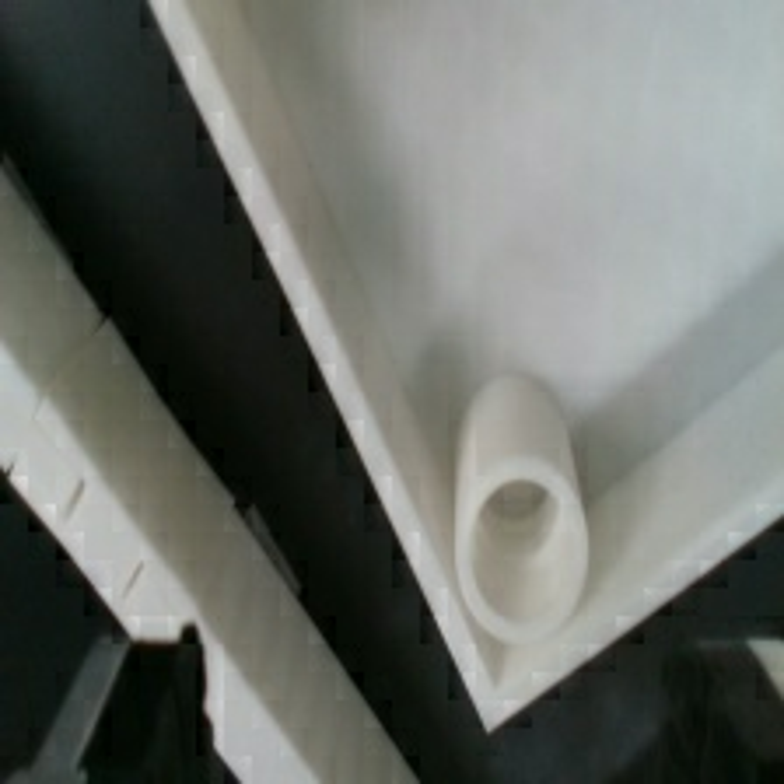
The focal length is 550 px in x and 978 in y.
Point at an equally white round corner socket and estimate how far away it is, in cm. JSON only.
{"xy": [519, 540], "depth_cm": 16.1}
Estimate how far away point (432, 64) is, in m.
0.137
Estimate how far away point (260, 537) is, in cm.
18.3
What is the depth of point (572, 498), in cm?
13.7
